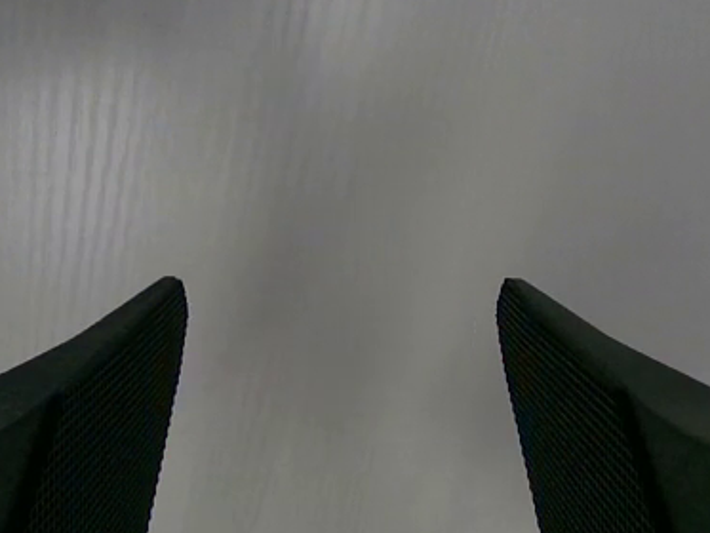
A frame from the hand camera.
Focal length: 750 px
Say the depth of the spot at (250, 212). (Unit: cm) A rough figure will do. 24 centimeters.
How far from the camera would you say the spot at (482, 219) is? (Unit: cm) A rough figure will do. 29 centimeters.
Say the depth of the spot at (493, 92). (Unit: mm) 255 millimeters.
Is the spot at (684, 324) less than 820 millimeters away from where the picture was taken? Yes.
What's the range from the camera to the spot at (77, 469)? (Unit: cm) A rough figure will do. 9 centimeters.
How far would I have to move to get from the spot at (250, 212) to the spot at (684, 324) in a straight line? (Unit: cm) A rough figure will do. 24 centimeters.
